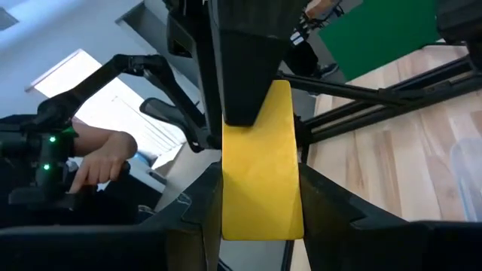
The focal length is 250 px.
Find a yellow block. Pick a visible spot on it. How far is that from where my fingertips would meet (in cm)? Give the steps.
Where the fingertips would meet: at (263, 175), depth ~ 10.9 cm
Yellow block: at (261, 199), depth ~ 8.8 cm
Forward = object depth - fingertip depth = 8.8 - 10.9 = -2.1 cm
Right of the fingertips ~ -0.3 cm
Down from the fingertips ~ 0.5 cm
Straight-line distance = sqrt(forward**2 + right**2 + down**2) = sqrt((-2.1)**2 + (-0.3)**2 + 0.5**2) = 2.2 cm
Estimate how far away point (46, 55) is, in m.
3.126
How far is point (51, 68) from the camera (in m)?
3.132
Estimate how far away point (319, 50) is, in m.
1.846
